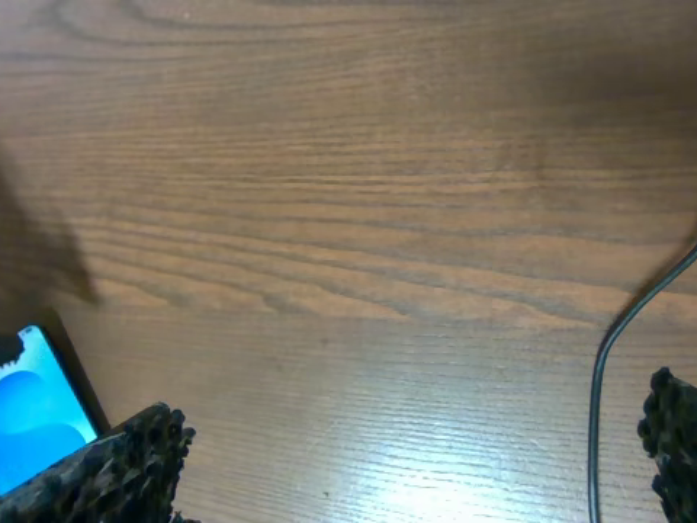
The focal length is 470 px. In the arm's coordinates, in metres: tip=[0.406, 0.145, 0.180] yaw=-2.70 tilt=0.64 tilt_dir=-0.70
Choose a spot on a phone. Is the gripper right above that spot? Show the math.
Phone: pixel (26, 414)
Where the gripper would land: (492, 365)
Error right in the image: about -0.349 m
Error up in the image: about -0.048 m
Image right, in the arm's axes = (cos(yaw), sin(yaw)) = (cos(-2.70), sin(-2.70)) = (-0.904, -0.427)
Image up, in the arm's axes = (-sin(yaw), cos(yaw)) = (0.427, -0.904)
Move = error right * image right + error up * image up = -0.349 * (-0.904, -0.427) + (-0.048) * (0.427, -0.904) = (0.295, 0.192) m
Goal = tip + move = (0.406, 0.145) + (0.295, 0.192) = (0.701, 0.337) m
Distance to move = sqrt(0.295^2 + 0.192^2) = 0.352 m
Lined up (within 0.02 m)? 0.352 >= 0.02, so no
